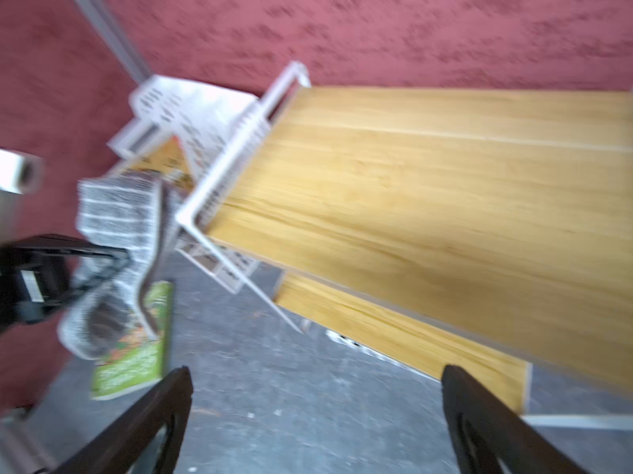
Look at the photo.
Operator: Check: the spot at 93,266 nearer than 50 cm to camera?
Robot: yes
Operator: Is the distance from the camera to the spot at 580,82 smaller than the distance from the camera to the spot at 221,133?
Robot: yes
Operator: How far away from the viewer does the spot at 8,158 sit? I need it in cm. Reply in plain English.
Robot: From where the picture was taken, the spot at 8,158 is about 21.0 cm away.
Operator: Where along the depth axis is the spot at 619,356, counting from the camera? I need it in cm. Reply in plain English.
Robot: The range from the camera to the spot at 619,356 is 12.4 cm.
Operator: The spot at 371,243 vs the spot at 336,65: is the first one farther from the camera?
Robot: no
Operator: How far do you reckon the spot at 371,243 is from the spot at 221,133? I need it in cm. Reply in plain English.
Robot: A straight line from the spot at 371,243 to the spot at 221,133 would be 43.2 cm long.
